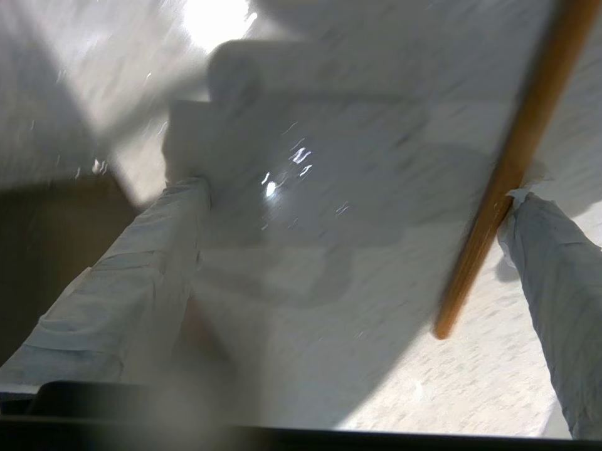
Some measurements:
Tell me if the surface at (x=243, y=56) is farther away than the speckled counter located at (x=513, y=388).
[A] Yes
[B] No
B
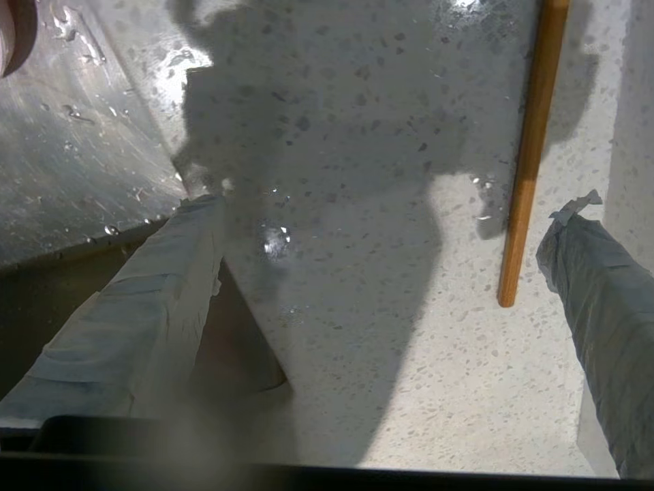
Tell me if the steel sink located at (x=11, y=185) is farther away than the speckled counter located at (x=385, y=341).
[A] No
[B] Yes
B
